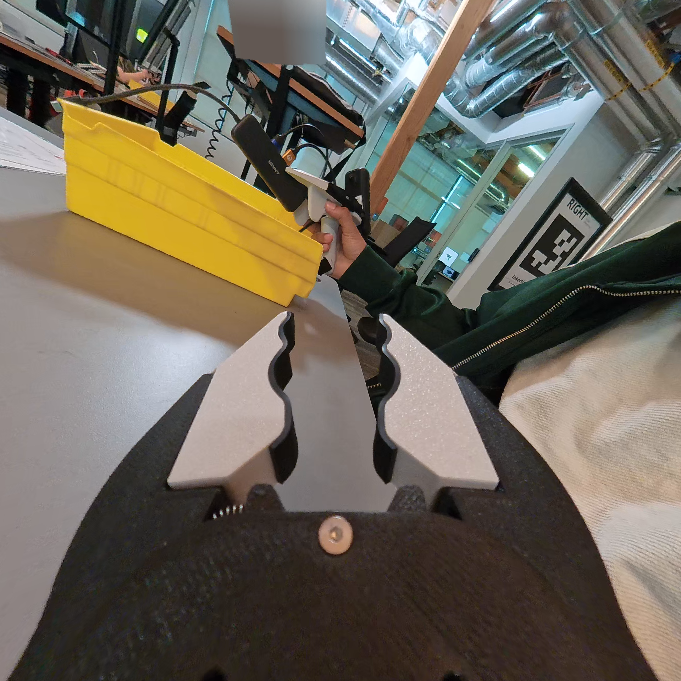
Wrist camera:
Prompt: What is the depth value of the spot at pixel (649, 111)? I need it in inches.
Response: 81.6 in.

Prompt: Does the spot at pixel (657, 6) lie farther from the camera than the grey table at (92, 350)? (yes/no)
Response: Yes.

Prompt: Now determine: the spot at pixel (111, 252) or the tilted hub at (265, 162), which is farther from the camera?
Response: The tilted hub at (265, 162).

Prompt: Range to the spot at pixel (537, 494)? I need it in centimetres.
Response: 6.0 cm.

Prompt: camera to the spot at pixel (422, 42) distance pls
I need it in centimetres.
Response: 305.2 cm.

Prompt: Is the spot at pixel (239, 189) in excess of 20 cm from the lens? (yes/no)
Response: Yes.

